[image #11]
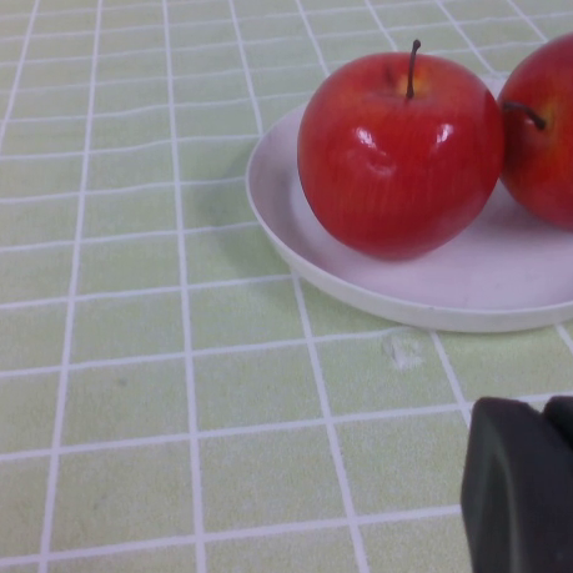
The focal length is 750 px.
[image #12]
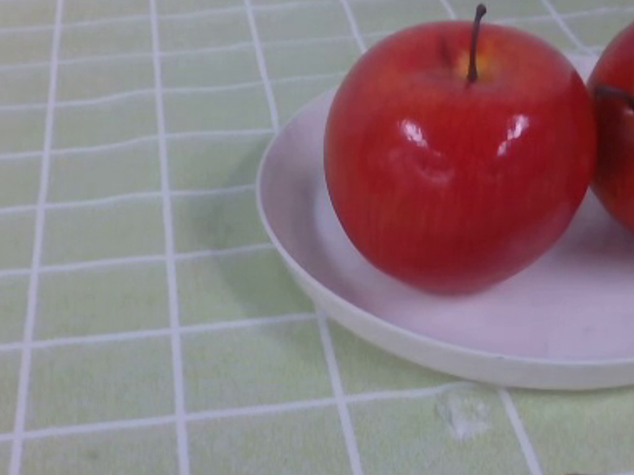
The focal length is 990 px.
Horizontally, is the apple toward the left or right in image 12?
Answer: right
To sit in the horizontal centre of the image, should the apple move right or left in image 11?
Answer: left
